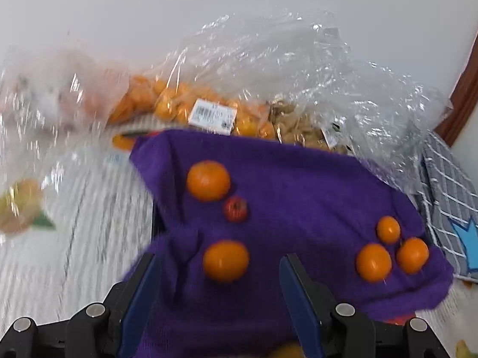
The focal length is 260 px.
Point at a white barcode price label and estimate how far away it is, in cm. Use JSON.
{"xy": [208, 115], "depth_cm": 33.6}
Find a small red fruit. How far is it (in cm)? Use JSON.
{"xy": [235, 208], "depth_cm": 23.8}
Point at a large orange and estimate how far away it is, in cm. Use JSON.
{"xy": [208, 181], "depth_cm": 24.1}
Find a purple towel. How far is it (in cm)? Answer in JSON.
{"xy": [315, 204], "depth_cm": 29.3}
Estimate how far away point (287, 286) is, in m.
0.101
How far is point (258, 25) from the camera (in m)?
0.301
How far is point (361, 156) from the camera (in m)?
0.328
